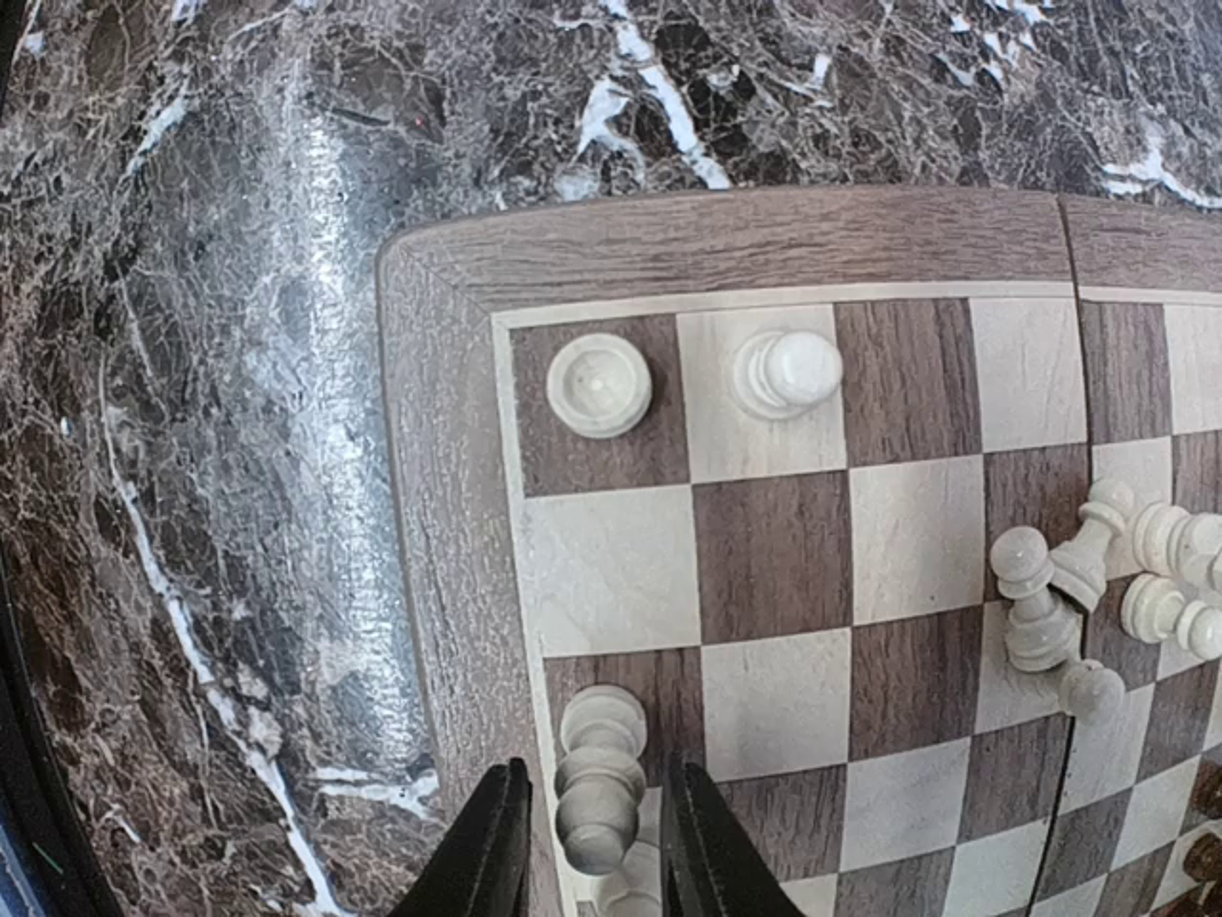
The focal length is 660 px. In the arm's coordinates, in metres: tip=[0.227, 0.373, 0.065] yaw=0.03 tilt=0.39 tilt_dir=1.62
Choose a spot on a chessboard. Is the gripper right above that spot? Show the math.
Chessboard: at (778, 581)
Spot straight below the gripper: (596, 792)
Gap right in the picture ≈ 0.034 m
Gap up in the picture ≈ 0.028 m
Picture right, in the arm's axes = (cos(yaw), sin(yaw)) = (cos(0.03), sin(0.03)) = (1.000, 0.030)
Picture up, in the arm's axes = (-sin(yaw), cos(yaw)) = (-0.030, 1.000)
Move = gap right × picture right + gap up × picture up = 0.034 × (1.000, 0.030) + 0.028 × (-0.030, 1.000) = (0.033, 0.029) m
Goal = tip + move = (0.227, 0.373) + (0.033, 0.029) = (0.260, 0.402) m
Distance to move = √(0.033² + 0.029²) = 0.044 m
Lined up (within 0.02 m)? 0.044 ≥ 0.02, so no
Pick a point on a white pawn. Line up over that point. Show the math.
White pawn: at (787, 371)
Spot straight below the gripper: (596, 792)
Gap right in the picture ≈ 0.027 m
Gap up in the picture ≈ 0.064 m
Picture right, in the arm's axes = (cos(yaw), sin(yaw)) = (cos(0.03), sin(0.03)) = (1.000, 0.030)
Picture up, in the arm's axes = (-sin(yaw), cos(yaw)) = (-0.030, 1.000)
Move = gap right × picture right + gap up × picture up = 0.027 × (1.000, 0.030) + 0.064 × (-0.030, 1.000) = (0.025, 0.065) m
Goal = tip + move = (0.227, 0.373) + (0.025, 0.065) = (0.252, 0.438) m
Distance to move = √(0.025² + 0.065²) = 0.070 m
Lined up already (within 0.02 m)? 0.070 ≥ 0.02, so no
